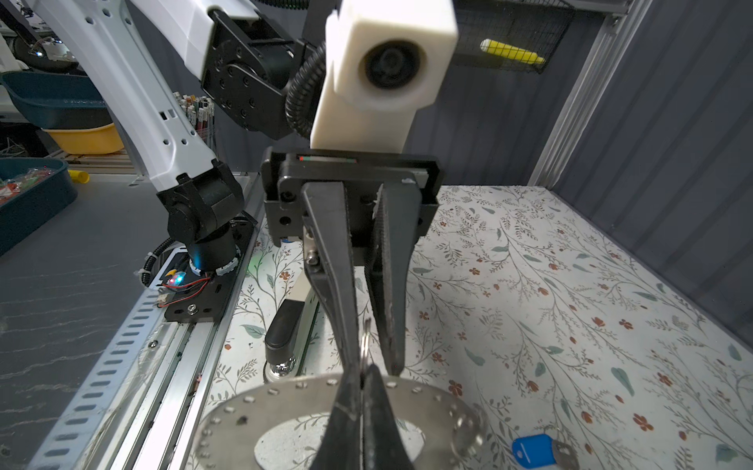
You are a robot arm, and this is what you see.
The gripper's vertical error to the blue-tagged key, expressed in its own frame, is 21 cm down.
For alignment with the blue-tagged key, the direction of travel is right.
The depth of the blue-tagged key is 26 cm.
